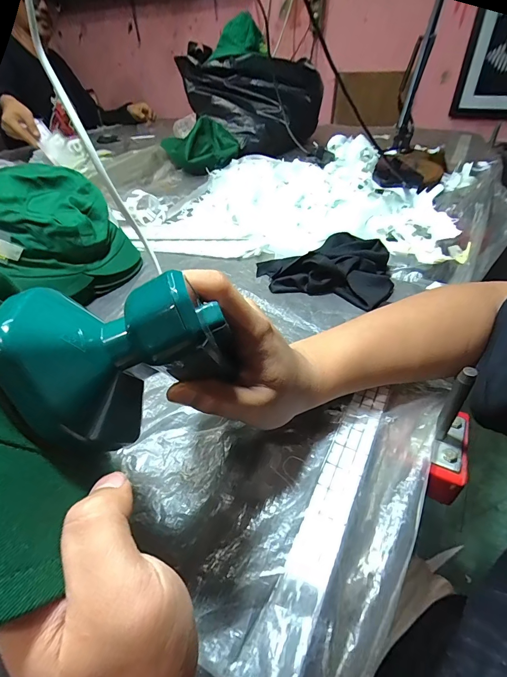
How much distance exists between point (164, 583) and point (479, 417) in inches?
12.28

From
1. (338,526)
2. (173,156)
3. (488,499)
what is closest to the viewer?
(338,526)

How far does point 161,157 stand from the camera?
899 millimetres

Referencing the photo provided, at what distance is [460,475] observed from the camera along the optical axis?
282 millimetres

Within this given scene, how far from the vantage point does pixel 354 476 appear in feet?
0.872

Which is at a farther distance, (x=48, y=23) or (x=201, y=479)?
(x=48, y=23)

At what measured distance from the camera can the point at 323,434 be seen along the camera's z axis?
11.55 inches

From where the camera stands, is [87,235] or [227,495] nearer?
[227,495]

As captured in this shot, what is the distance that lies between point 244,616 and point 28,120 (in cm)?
117.5

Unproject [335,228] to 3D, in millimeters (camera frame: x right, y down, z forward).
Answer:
(131, -176, 550)

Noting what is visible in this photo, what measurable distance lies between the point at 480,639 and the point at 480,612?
1.9cm

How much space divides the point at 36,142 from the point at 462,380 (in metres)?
1.128

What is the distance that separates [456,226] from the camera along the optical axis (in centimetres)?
54.5

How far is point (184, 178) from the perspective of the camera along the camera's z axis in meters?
0.866

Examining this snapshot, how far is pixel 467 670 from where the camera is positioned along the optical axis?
27.5 cm

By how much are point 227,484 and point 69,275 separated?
32.7 centimetres

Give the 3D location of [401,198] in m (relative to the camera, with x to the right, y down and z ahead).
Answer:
(0.255, -0.242, 0.593)

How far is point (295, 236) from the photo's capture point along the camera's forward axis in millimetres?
558

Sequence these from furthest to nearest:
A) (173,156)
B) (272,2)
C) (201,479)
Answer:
(272,2) → (173,156) → (201,479)

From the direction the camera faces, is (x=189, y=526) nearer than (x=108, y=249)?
Yes

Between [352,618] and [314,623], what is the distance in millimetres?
30

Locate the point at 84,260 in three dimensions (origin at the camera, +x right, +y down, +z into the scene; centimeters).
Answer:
(-21.7, -10.0, 44.1)

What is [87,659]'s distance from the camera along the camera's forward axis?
10.3 cm
